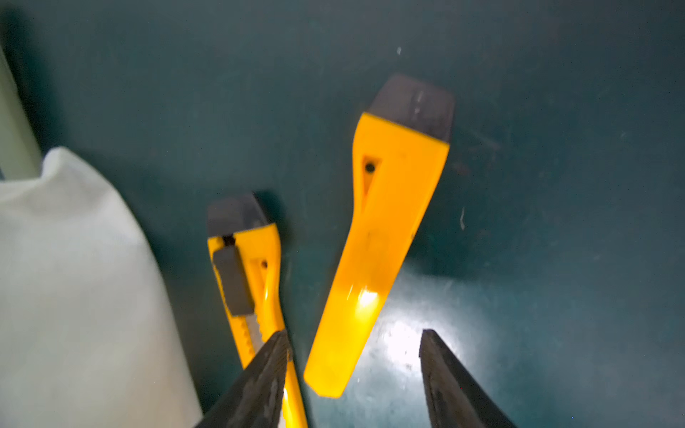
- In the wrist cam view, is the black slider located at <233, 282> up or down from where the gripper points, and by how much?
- 2 millimetres up
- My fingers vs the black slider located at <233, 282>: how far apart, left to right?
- 59 millimetres left
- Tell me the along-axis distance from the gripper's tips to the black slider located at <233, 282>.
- 32 millimetres
